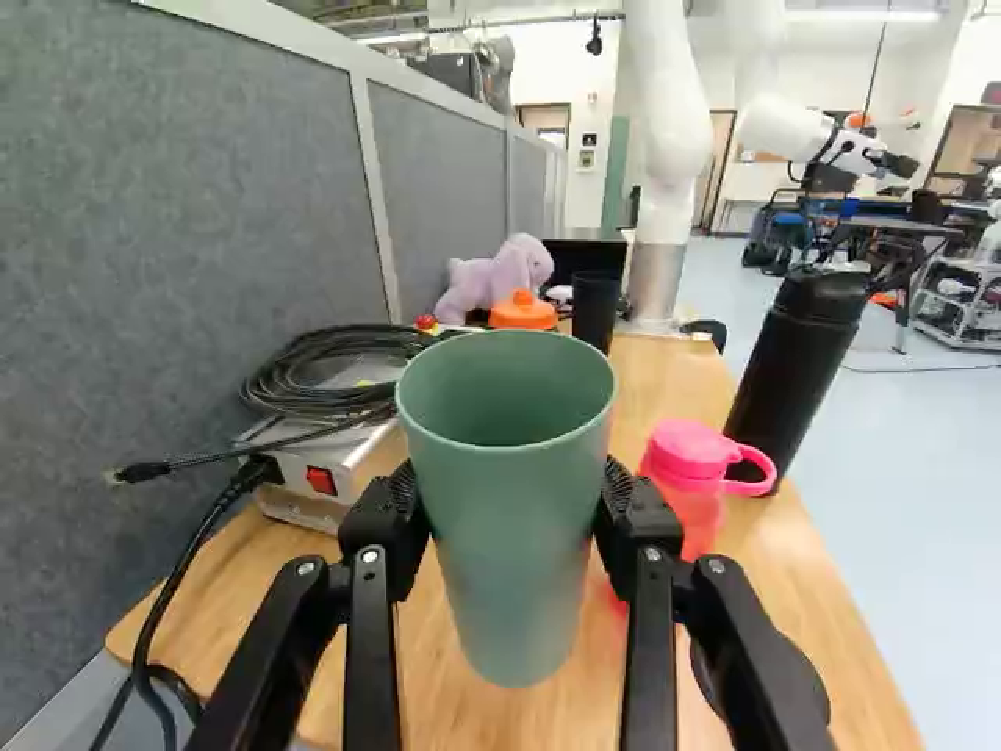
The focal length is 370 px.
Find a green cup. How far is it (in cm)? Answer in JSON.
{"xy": [513, 523], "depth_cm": 10.9}
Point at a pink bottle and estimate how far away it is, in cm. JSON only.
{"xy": [685, 462], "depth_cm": 22.7}
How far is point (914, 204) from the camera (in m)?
3.61
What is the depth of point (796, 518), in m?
0.39
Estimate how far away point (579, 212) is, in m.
5.60
